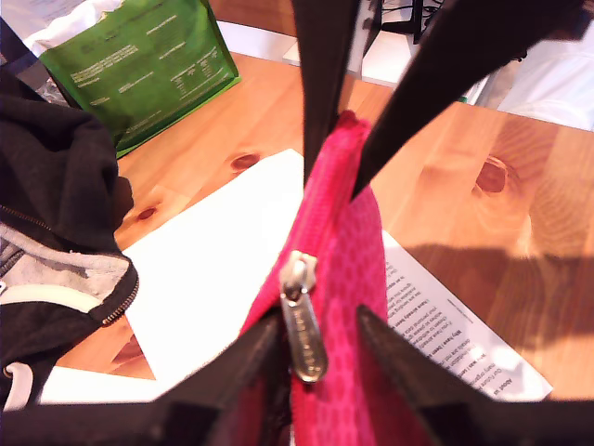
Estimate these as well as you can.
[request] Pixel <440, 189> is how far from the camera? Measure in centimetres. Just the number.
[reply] 36.9
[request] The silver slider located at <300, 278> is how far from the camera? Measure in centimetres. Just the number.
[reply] 11.5
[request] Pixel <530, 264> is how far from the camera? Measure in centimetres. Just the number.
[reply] 31.6
